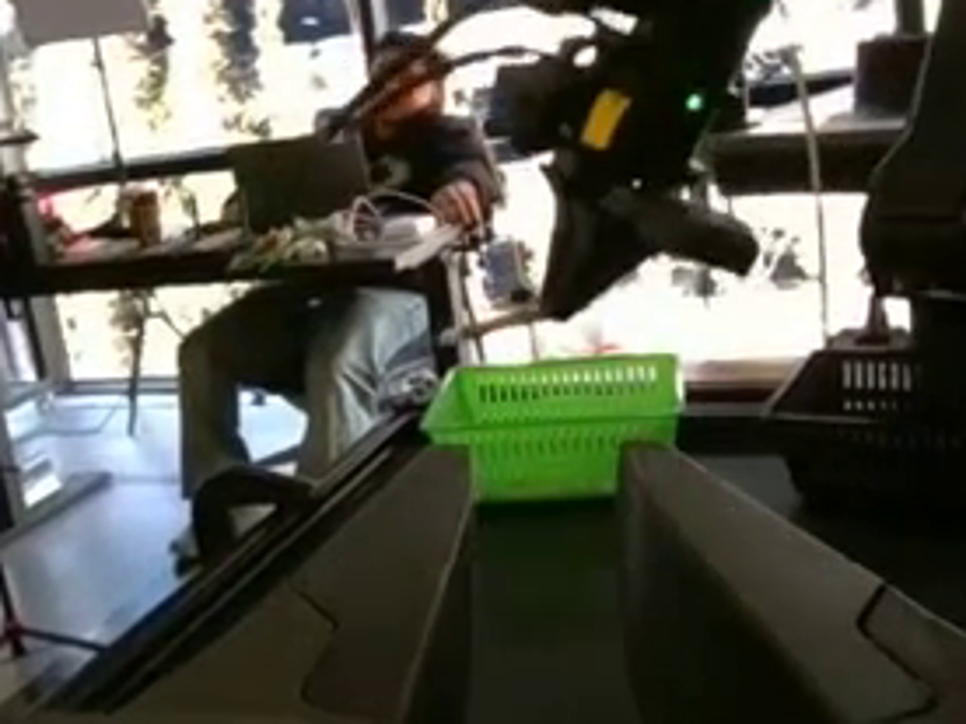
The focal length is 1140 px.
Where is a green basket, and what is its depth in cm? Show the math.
Pixel: (544, 421)
Edge pixels: (432, 440), (677, 420)
Size in the image = sqrt((677 - 432)**2 + (440 - 420)**2) = 246 px
Physical size ~ 14.1 cm
Depth = focal length * physical size / size in the image = 1140 * 14.1 / 246 = 65.3 cm
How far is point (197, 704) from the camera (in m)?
0.06
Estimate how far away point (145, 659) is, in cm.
53.2
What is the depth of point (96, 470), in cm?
338.1
